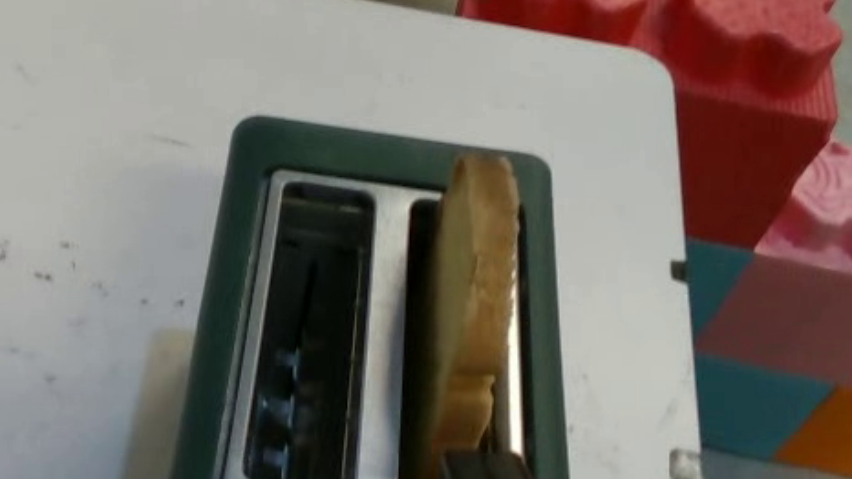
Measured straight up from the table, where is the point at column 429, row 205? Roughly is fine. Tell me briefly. Its height is 16 cm.
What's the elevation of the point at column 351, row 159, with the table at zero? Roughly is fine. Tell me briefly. It's 16 cm up.
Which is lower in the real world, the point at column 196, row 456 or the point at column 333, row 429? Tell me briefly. It's the point at column 333, row 429.
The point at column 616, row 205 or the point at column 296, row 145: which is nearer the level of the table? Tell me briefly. It's the point at column 616, row 205.
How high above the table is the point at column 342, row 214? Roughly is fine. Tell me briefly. Its height is 15 cm.
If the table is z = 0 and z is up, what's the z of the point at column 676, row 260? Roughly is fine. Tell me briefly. Its height is 0 cm.
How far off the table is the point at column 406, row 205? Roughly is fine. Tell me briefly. Its height is 16 cm.
